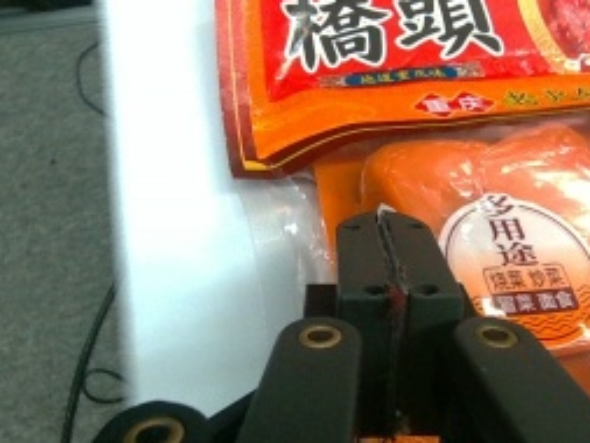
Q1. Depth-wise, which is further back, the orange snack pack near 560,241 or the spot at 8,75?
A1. spot at 8,75

